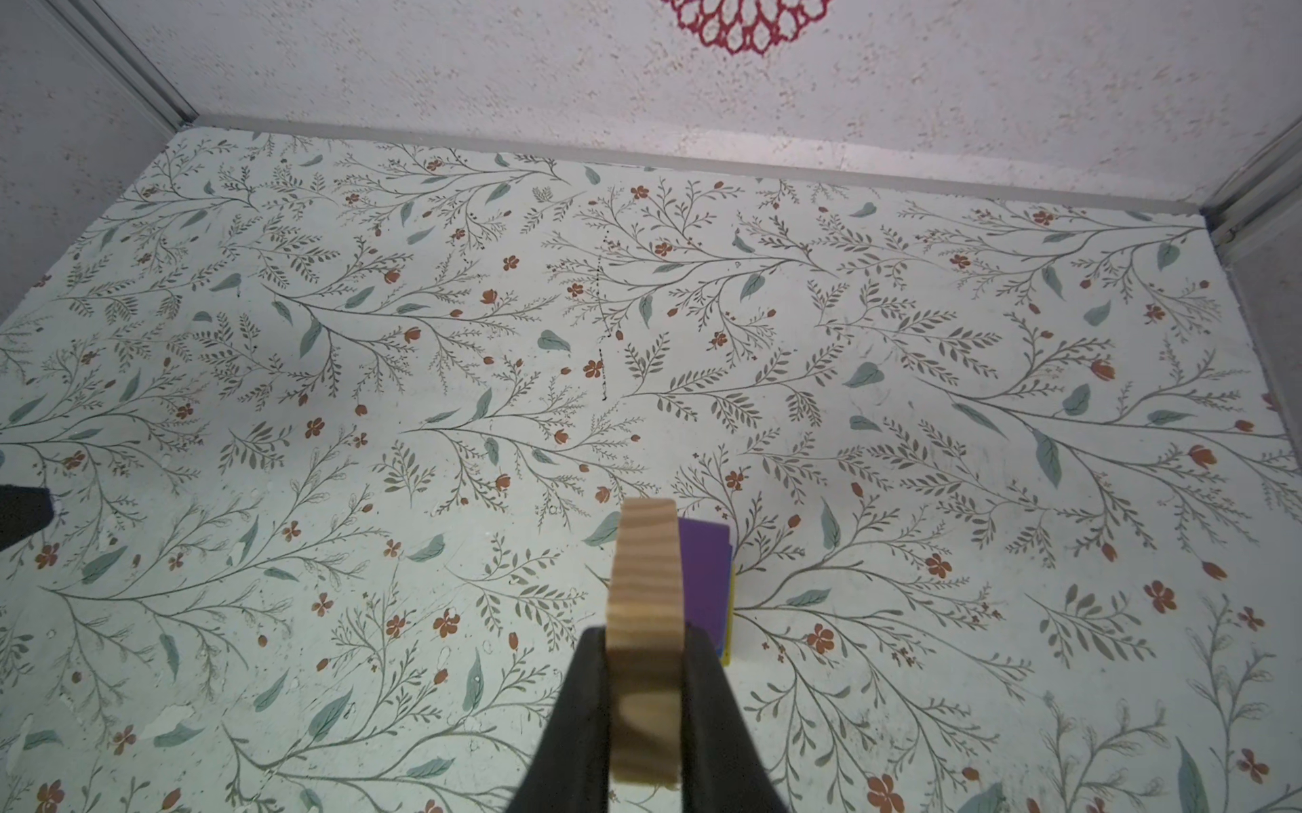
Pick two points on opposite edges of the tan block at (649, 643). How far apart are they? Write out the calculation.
Physical size ~ 1.4 cm
Edges: (606, 643), (684, 643)
Apparent size = 684 - 606 = 78 px
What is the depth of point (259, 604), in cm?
32.1
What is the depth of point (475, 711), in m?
0.283
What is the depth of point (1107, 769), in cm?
24.8
